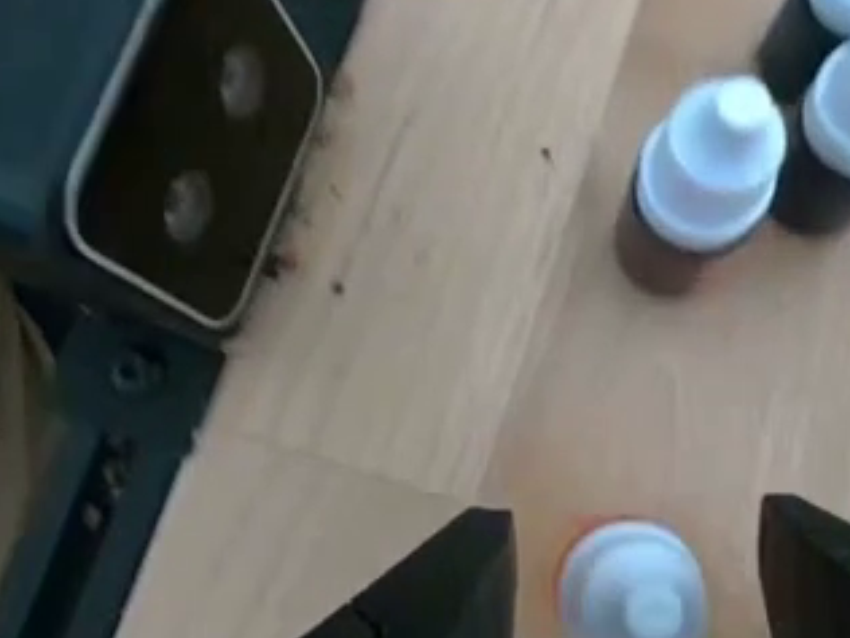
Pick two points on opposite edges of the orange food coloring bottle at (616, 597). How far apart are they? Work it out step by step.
Real size ≈ 1.8 cm
Edges: (560, 597), (706, 597)
Size in the image = 706 − 560 = 146 px
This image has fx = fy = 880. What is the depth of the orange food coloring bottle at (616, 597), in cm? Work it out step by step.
Depth = focal length × real size ÷ size in the image = 880 × 1.8 ÷ 146 = 10.8 cm
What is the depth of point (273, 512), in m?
0.133
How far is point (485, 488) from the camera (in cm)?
13.5
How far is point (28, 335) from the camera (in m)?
0.140
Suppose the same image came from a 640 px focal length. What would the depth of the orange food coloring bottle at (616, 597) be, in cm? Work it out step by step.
Depth = focal length × real size ÷ size in the image = 640 × 1.8 ÷ 146 = 7.9 cm
